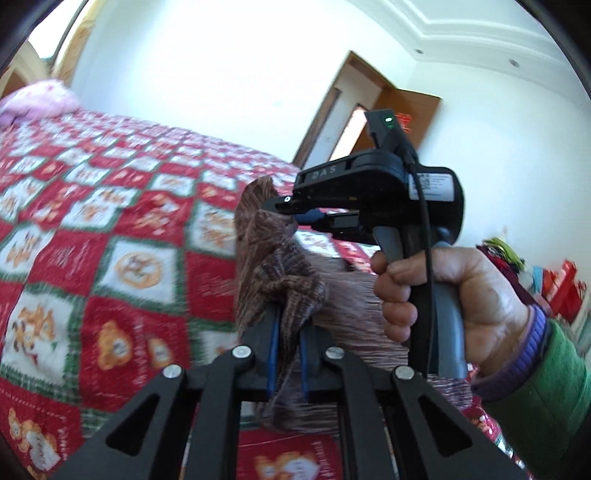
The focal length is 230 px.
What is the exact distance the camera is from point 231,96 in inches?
67.84

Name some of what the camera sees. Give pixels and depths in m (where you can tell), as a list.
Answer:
- wooden door (406, 111): 1.980 m
- brown knitted garment (273, 259)

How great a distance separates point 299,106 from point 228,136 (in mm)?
808

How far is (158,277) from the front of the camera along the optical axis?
188mm

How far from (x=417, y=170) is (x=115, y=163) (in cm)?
53.4

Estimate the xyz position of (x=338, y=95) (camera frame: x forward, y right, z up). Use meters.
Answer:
(2.824, 0.768, 2.407)

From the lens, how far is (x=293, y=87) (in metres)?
1.87

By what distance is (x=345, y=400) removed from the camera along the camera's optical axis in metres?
0.05

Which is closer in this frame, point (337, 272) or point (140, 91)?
point (337, 272)

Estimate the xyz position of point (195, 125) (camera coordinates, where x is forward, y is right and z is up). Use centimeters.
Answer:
(174.9, -87.7, 118.1)

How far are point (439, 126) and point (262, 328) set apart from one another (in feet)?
8.68

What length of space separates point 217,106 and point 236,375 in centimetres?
227.6

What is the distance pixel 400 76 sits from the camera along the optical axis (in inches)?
79.16

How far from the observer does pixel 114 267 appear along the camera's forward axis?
0.549ft

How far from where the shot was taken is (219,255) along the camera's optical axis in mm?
265

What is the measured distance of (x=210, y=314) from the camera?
0.18 metres

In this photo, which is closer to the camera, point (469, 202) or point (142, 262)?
point (142, 262)
